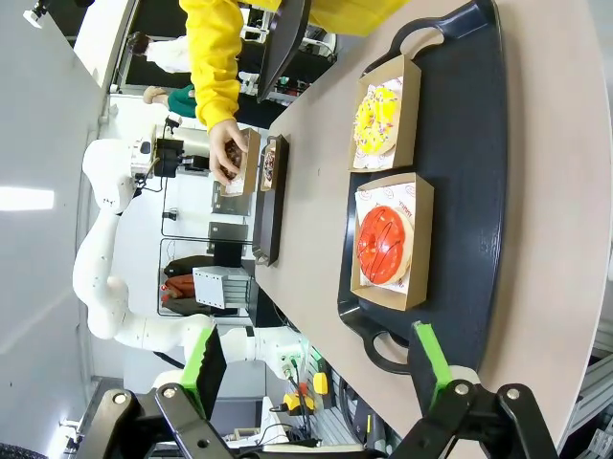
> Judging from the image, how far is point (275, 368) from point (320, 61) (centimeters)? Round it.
~219 cm
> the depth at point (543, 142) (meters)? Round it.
Approximately 0.23 m.
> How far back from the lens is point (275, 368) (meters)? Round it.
It's roughly 1.11 m from the lens.
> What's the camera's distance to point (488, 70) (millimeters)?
The camera is 282 mm from point (488, 70).
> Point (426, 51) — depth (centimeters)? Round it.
Somewhere near 38 cm.
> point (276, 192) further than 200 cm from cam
No.
